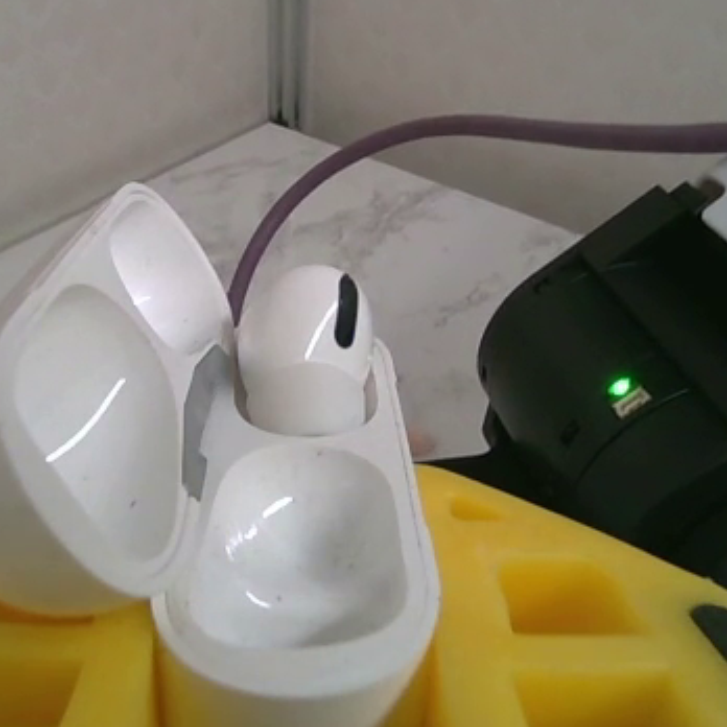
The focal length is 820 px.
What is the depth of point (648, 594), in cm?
6.1
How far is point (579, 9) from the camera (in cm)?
72.7
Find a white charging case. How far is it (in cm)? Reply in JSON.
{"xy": [95, 473], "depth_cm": 5.7}
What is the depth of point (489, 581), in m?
0.062
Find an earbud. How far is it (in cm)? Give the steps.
Position in the image: (303, 335)
Endpoints: (237, 349), (370, 349)
Apparent span = 370 - 237 = 133 px
Actual span ~ 1.4 cm
Distance = focal length * actual span / apparent span = 820 * 1.4 / 133 = 8.6 cm
